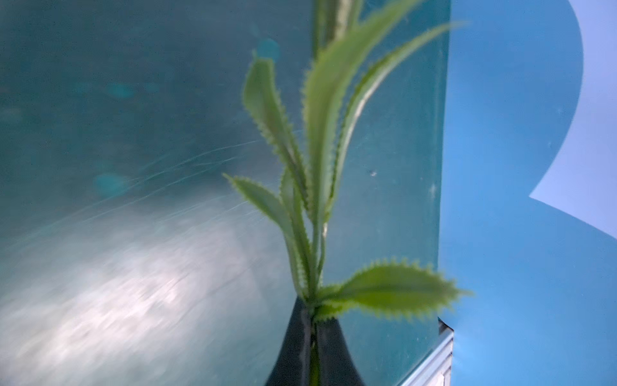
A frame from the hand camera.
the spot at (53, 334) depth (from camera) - 10.9 centimetres
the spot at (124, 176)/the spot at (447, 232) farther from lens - The spot at (447, 232)
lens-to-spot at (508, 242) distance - 25.8 centimetres
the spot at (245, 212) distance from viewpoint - 15.5 centimetres
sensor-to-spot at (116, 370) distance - 12.6 centimetres
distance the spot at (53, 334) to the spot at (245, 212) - 10.9 centimetres
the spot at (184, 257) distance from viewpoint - 13.8 centimetres
